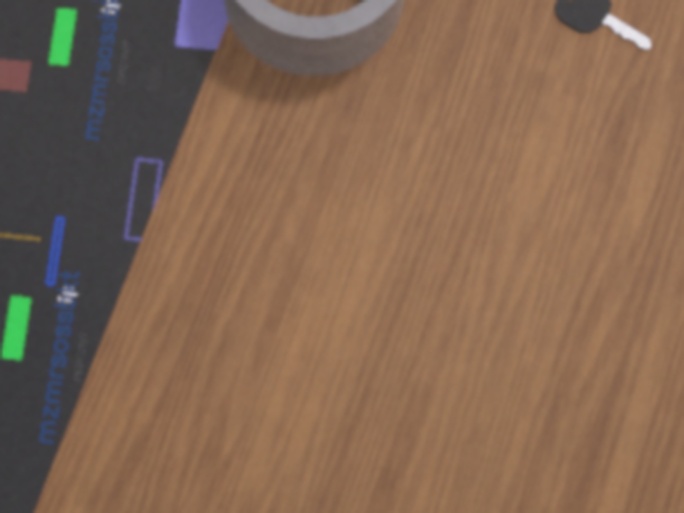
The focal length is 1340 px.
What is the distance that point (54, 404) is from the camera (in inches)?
26.49

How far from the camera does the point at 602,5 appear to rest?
742 mm

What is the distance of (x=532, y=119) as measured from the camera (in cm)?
72.6

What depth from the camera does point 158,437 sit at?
67.1 cm

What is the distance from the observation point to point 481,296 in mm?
698

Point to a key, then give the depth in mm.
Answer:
[593, 12], 740 mm

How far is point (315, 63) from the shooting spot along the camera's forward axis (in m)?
0.712

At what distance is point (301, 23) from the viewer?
682 millimetres
